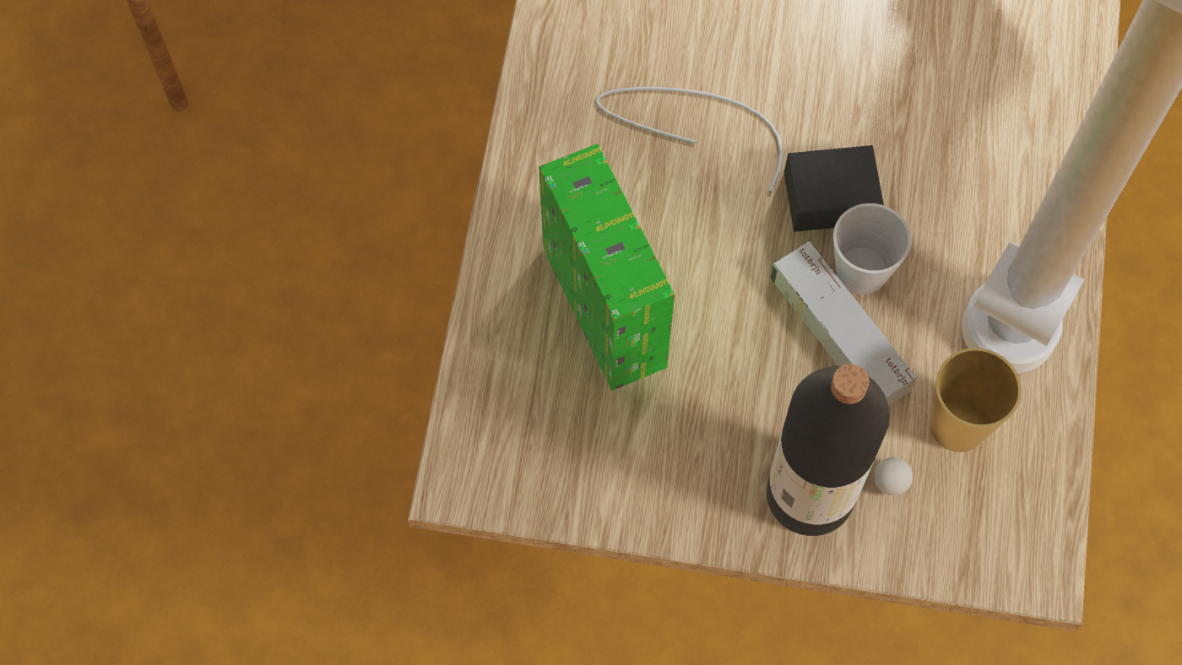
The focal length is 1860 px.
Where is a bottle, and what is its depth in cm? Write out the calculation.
Pixel: (826, 449)
Edges: (782, 432), (871, 465)
Span in the image = sqrt((871 - 782)^2 + (465 - 432)^2) = 95 px
Actual span ≈ 8.4 cm
Depth = focal length * actual span / span in the image = 1860 * 8.4 / 95 = 164.5 cm
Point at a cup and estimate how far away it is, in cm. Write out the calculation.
Pixel: (973, 397)
Edges: (932, 434), (1006, 360)
Span in the image = sqrt((1006 - 932)^2 + (434 - 360)^2) = 105 px
Actual span ≈ 10.6 cm
Depth = focal length * actual span / span in the image = 1860 * 10.6 / 105 = 187.8 cm
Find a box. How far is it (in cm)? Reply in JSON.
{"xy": [605, 267], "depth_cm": 173.3}
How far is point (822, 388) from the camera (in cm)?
159.1
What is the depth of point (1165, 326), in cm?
271.4
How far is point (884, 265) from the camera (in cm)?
193.5
